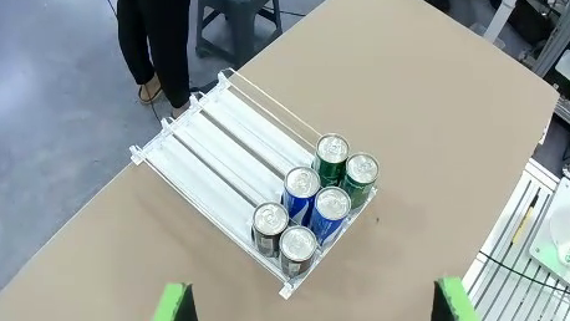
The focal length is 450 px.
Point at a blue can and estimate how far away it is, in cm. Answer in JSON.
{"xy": [301, 186], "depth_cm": 64.2}
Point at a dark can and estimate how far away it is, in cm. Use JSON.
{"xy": [270, 217], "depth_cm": 63.2}
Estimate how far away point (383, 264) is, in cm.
74.3
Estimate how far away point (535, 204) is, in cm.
100.0
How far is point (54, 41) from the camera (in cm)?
199.5
